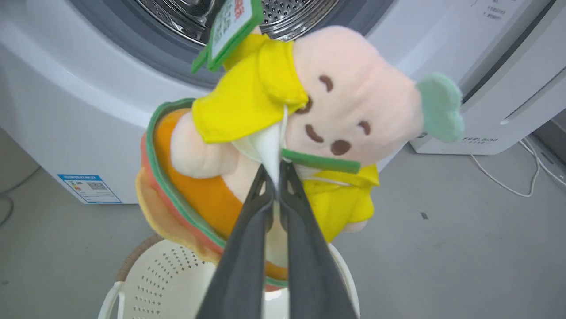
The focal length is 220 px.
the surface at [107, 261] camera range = 40.8 cm
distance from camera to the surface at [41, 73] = 22.2 cm
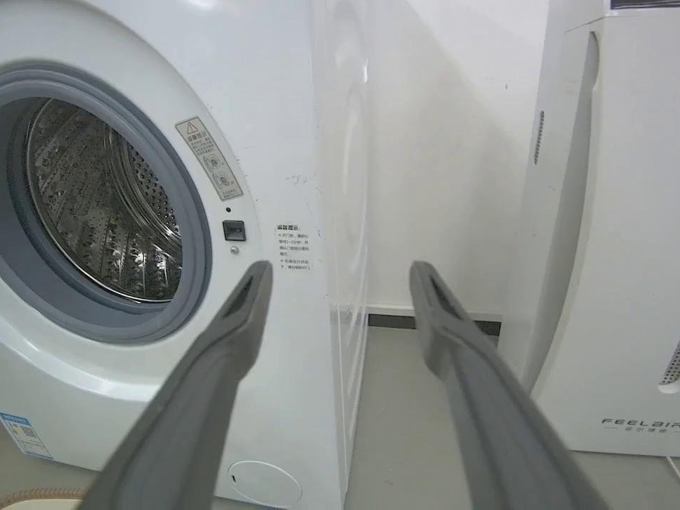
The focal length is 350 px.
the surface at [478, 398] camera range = 7.2 cm
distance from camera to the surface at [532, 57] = 65.9 cm
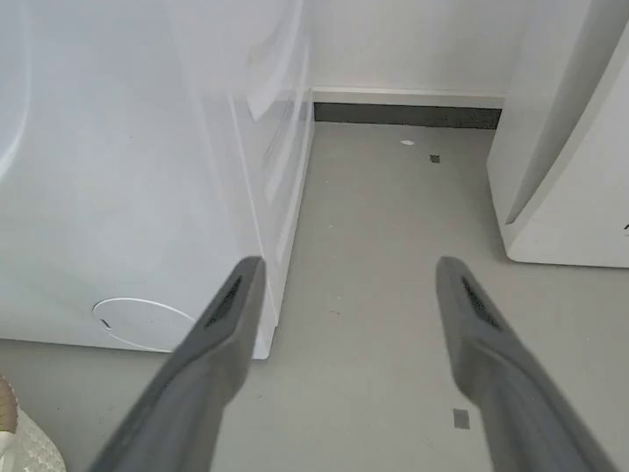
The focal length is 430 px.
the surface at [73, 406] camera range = 48.6 cm
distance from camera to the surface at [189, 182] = 28.9 cm
